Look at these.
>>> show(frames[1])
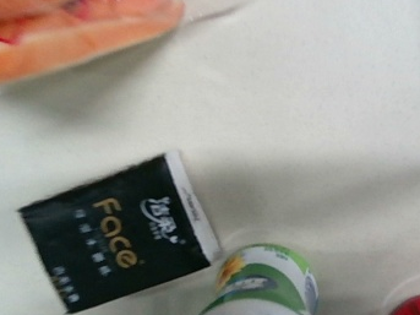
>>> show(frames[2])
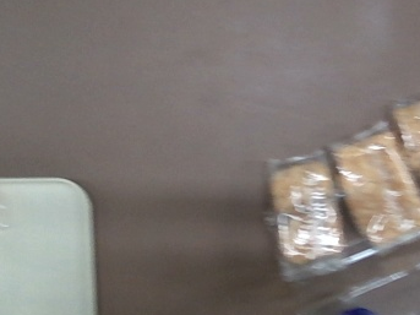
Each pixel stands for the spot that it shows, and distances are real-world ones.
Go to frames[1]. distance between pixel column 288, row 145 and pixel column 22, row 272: 15.2 centimetres
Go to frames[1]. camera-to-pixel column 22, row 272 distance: 25.8 centimetres
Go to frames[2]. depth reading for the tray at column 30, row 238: 54.5 centimetres
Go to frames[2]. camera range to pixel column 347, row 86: 49.8 centimetres
